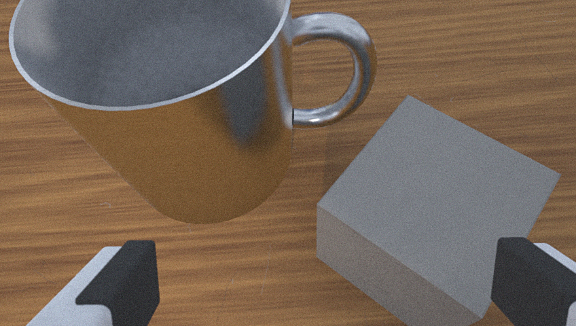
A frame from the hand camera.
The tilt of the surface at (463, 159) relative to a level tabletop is 0°.
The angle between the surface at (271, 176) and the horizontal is 87°.
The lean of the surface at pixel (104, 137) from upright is 2°.
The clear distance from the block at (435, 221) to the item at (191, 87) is 1.7 cm.
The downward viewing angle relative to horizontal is 59°.
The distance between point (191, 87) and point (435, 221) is 15.9 cm.
